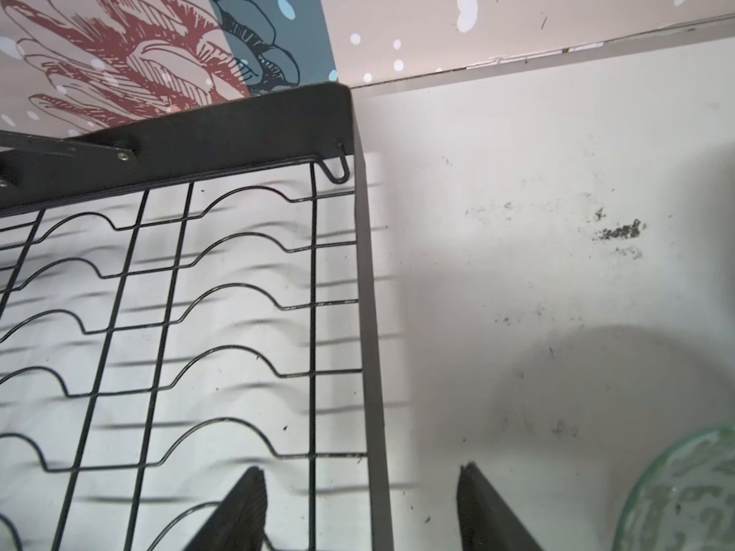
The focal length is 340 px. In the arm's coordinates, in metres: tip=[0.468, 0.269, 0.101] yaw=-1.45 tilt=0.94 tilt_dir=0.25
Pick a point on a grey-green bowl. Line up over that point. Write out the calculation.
Grey-green bowl: pixel (730, 509)
Spot straight below the gripper: (389, 477)
Gap right in the image ≈ 0.140 m
Gap up in the image ≈ -0.012 m
Image right, in the arm's axes = (cos(yaw), sin(yaw)) = (cos(-1.45), sin(-1.45)) = (0.121, -0.993)
Image up, in the arm's axes = (-sin(yaw), cos(yaw)) = (0.993, 0.121)
Move = gap right × image right + gap up × image up = 0.140 × (0.121, -0.993) + (-0.012) × (0.993, 0.121) = (0.005, -0.140) m
New position = tip + move = (0.468, 0.269) + (0.005, -0.140) = (0.473, 0.129) m
Length of the move = √(0.005² + (-0.140)²) = 0.140 m
Lined up before moving (within 0.02 m)? 0.140 ≥ 0.02, so no
